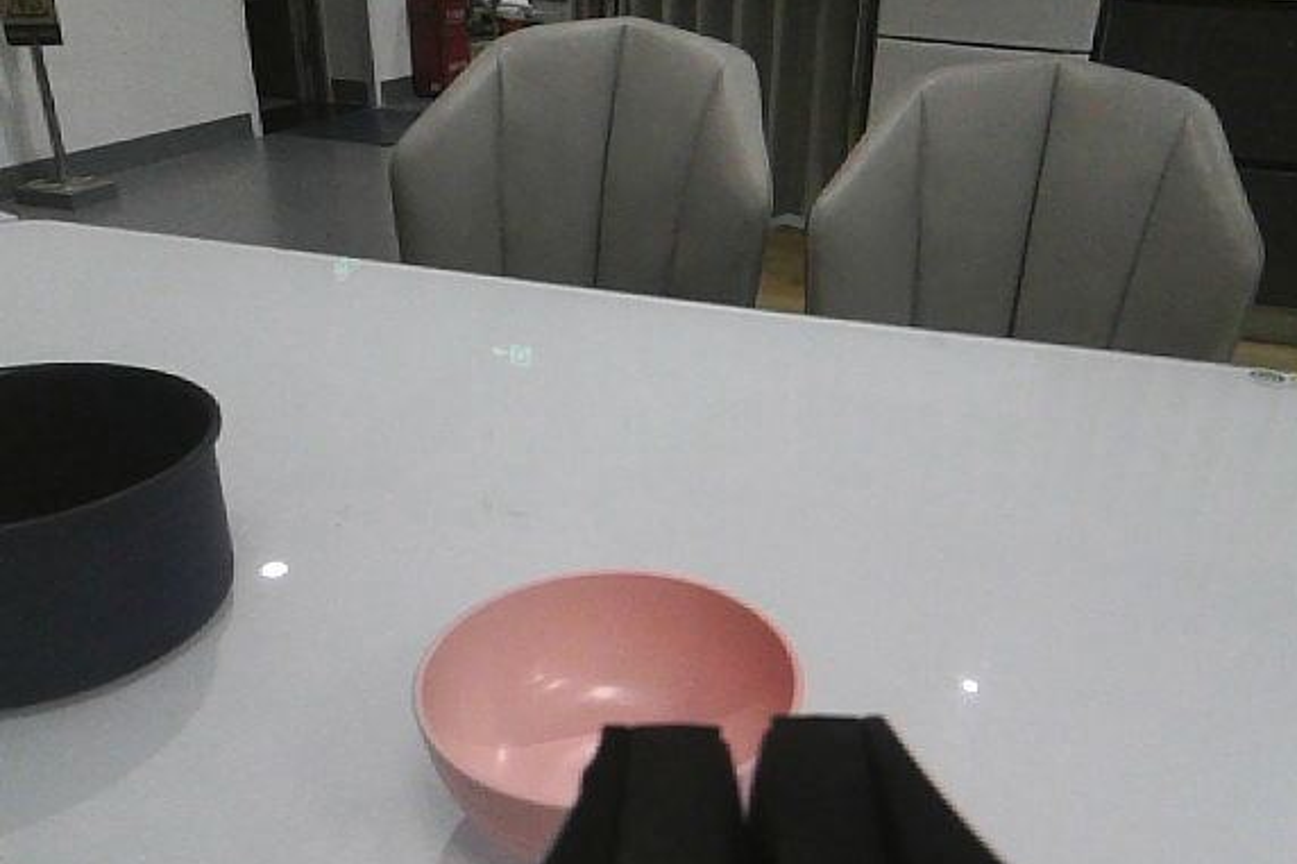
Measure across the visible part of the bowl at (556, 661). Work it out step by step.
True size ≈ 13.2 cm
Opposite edges: (431, 756), (781, 633)
Size in pixels = √((781 - 431)² + (756 - 633)²) = 371 px
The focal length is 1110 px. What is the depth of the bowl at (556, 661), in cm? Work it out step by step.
Depth = focal length × true size / size in pixels = 1110 × 13.2 / 371 = 39.5 cm
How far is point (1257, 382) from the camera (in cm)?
83.1
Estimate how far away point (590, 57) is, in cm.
140.2
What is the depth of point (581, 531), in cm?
59.1
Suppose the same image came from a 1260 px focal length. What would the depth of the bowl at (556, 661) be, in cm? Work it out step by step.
Depth = focal length × true size / size in pixels = 1260 × 13.2 / 371 = 44.8 cm
